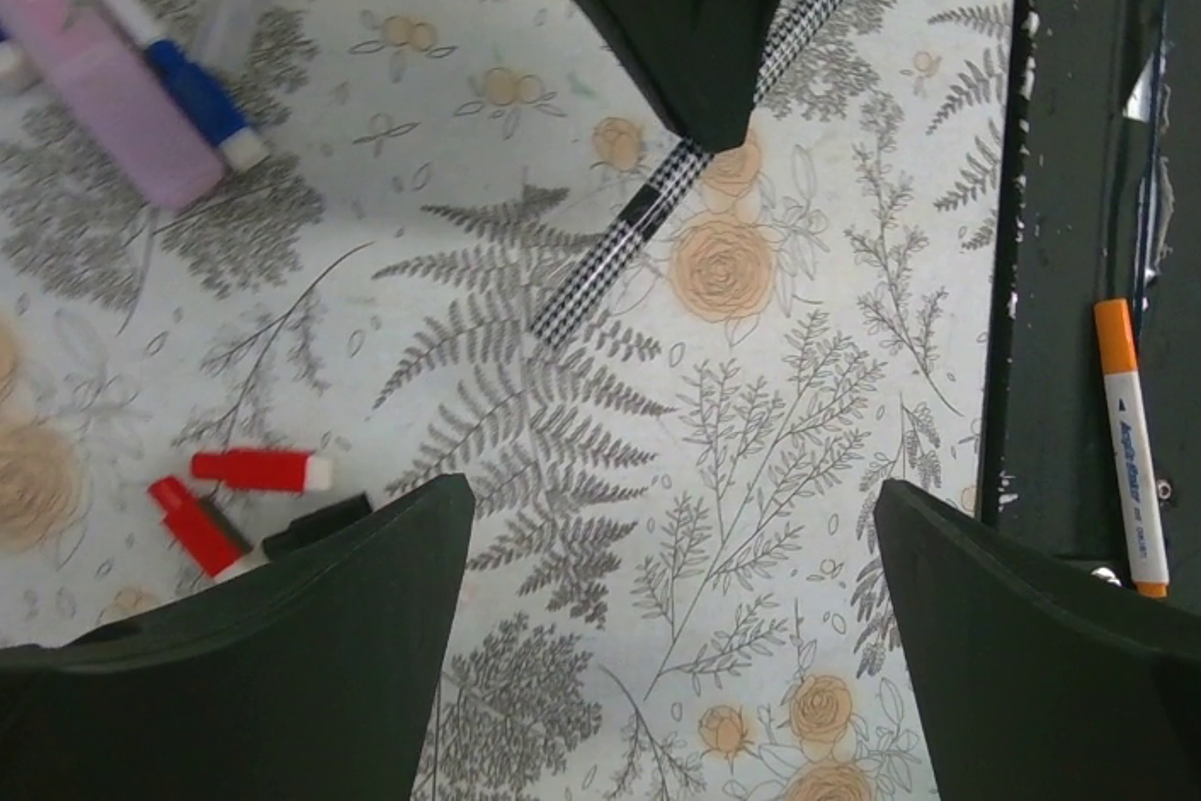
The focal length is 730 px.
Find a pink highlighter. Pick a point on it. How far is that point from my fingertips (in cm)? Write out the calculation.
Where the fingertips would meet: pixel (676, 492), depth: about 14.9 cm
Pink highlighter: pixel (91, 65), depth: about 20.8 cm
Ahead = object depth - fingertip depth = 20.8 - 14.9 = 5.9 cm
Right of the fingertips: about -16.9 cm
Down from the fingertips: about -11.5 cm
Distance = sqrt(ahead^2 + right^2 + down^2) = sqrt(5.9^2 + (-16.9)^2 + (-11.5)^2) = 21.3 cm
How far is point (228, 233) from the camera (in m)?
0.232
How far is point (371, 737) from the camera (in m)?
0.102
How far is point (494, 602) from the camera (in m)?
0.255
